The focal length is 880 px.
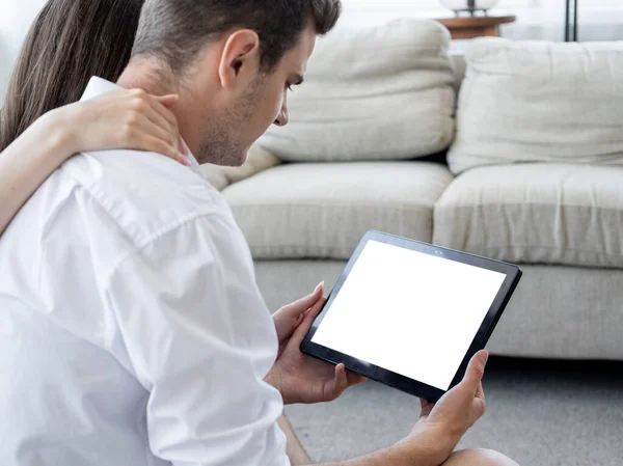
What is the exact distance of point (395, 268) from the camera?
130 centimetres

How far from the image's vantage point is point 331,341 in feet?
4.08

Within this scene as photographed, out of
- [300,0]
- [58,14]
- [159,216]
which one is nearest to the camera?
[159,216]

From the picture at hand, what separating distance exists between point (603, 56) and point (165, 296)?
80.5 inches

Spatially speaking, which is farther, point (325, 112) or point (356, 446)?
point (325, 112)

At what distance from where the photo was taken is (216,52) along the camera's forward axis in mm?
877

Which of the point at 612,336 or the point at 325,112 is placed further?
the point at 325,112

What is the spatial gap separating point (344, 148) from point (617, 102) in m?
0.77

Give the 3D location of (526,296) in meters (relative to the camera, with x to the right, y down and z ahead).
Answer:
(0.51, 0.15, 2.07)

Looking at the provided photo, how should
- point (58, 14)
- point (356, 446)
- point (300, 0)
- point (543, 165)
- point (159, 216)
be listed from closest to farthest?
point (159, 216) < point (300, 0) < point (58, 14) < point (356, 446) < point (543, 165)

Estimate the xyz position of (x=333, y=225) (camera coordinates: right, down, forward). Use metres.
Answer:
(0.05, -0.02, 2.16)

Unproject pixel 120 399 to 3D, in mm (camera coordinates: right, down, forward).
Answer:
(-170, 148, 788)

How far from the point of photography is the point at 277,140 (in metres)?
2.69

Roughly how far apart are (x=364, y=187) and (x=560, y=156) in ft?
1.88

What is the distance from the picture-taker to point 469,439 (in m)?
1.94

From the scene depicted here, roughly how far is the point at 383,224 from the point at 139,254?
4.74 ft

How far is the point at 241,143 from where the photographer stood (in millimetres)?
984

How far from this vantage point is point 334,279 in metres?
2.20

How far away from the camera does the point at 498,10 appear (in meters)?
3.69

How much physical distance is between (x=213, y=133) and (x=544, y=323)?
135cm

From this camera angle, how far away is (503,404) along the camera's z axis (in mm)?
2096

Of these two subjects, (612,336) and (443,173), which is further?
(443,173)

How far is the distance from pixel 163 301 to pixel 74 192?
137 mm
